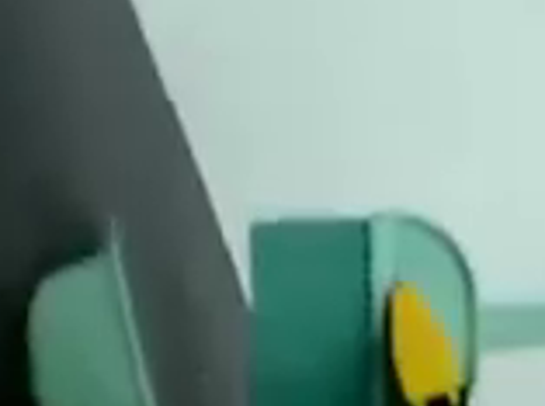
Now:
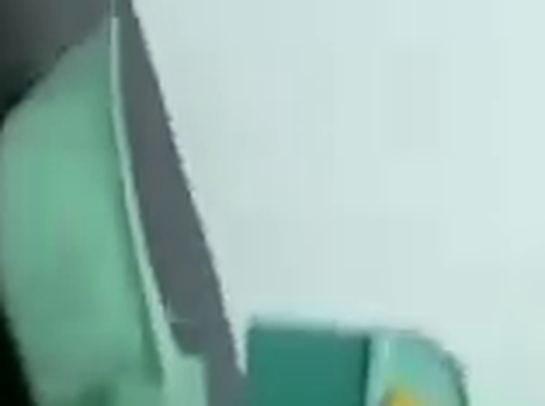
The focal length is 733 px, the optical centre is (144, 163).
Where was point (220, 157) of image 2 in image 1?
[218, 119]
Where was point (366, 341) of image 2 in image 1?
[365, 227]
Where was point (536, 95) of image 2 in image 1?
[511, 31]
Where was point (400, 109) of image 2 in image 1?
[383, 56]
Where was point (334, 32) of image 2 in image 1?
out of view
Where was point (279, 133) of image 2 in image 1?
[271, 90]
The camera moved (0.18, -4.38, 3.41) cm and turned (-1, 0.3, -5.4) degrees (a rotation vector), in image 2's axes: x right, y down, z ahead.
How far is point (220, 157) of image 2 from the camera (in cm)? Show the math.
Same point in image 1: (218, 119)
Lens distortion: small
With the camera's turn undone = (218, 119) rotated by (1, -0.3, 5.4) degrees = (219, 113)
Parallax in y = 113 - 157 = -44 px
Pixels from centre = 113 - 163 = -50 px
Depth = (focal length * move down - pixels from centre * move ahead) / parallax = (733 * (-4.38) - (-50) * 3.41) / (-44) = (-3210.54 - (-170.5)) / (-44) = -3040.04 / (-44) = 69.1 cm
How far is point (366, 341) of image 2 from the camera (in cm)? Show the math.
Same point in image 1: (365, 227)
Lens distortion: too large to triangulate
Estimated depth: about 31.5 cm
